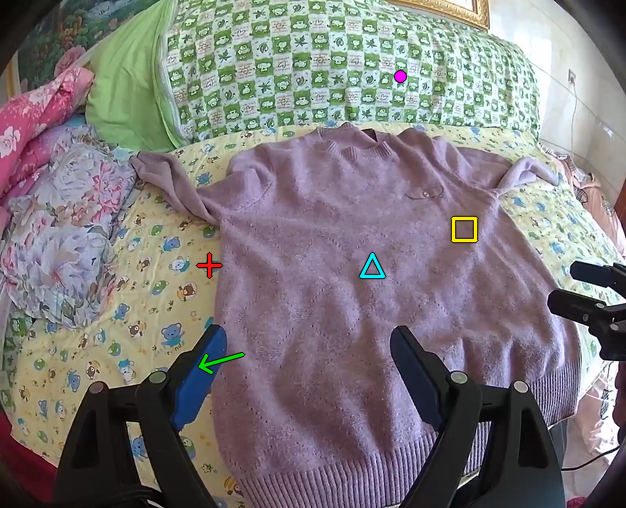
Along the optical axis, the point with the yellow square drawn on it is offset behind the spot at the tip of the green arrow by 243 mm.
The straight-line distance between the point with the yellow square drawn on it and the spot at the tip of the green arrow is 388 mm.
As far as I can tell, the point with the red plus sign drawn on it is 319 mm from the camera.
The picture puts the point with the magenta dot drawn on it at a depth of 423 mm.
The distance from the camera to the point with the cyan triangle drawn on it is 296 mm.
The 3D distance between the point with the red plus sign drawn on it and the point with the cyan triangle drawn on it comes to 219 mm.
